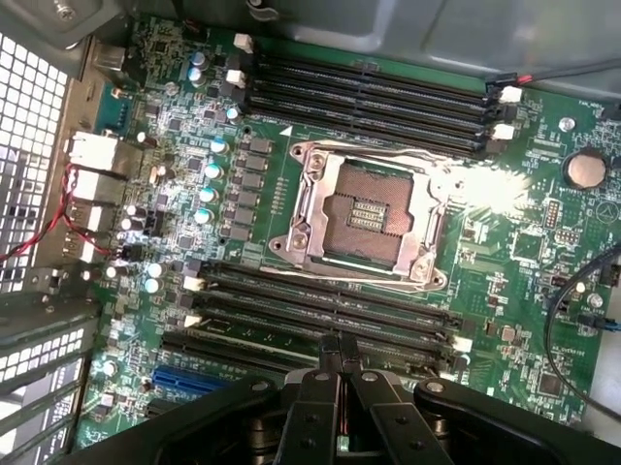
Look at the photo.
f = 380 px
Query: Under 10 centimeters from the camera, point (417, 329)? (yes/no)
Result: no
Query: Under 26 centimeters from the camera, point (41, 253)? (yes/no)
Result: yes
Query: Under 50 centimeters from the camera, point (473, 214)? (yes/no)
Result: yes
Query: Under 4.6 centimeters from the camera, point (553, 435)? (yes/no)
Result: no
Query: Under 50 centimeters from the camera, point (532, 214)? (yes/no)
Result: yes
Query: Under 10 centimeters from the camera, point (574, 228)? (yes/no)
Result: no
